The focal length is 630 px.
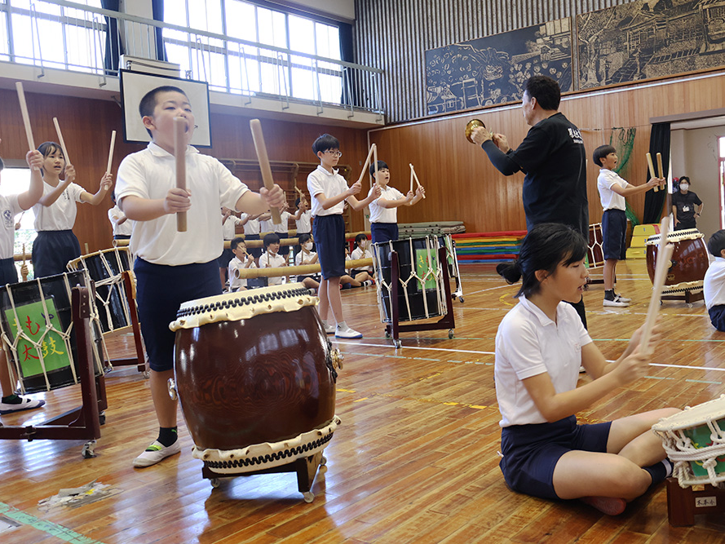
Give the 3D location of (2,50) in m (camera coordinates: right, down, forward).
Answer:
(-5.25, -3.24, 9.39)

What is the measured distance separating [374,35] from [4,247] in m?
12.9

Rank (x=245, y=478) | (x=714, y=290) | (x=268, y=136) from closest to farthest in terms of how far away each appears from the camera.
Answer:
(x=245, y=478)
(x=714, y=290)
(x=268, y=136)

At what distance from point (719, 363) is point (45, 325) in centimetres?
365

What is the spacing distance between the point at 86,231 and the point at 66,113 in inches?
75.5

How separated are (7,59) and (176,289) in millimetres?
8884

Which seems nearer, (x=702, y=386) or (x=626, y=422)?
(x=626, y=422)

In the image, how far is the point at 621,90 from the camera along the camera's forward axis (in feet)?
39.0

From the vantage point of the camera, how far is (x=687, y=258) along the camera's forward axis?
585cm

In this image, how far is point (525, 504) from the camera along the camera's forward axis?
202 cm

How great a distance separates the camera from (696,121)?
12060mm

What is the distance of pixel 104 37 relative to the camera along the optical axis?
10611 mm

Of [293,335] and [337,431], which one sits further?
[337,431]

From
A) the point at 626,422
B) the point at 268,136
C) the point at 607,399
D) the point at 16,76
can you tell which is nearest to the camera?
the point at 626,422

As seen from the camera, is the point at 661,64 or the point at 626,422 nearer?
the point at 626,422

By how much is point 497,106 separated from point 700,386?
11.0 m

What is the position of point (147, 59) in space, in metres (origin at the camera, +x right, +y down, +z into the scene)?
(-3.30, -3.27, 9.81)

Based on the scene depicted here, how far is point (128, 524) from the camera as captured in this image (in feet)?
6.90

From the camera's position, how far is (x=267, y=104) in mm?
12159

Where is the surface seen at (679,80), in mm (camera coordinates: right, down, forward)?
(5690, -3437, 11227)

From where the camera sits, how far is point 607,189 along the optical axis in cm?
622

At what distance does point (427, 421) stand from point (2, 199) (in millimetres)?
2815

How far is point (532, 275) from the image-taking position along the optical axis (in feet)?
6.67
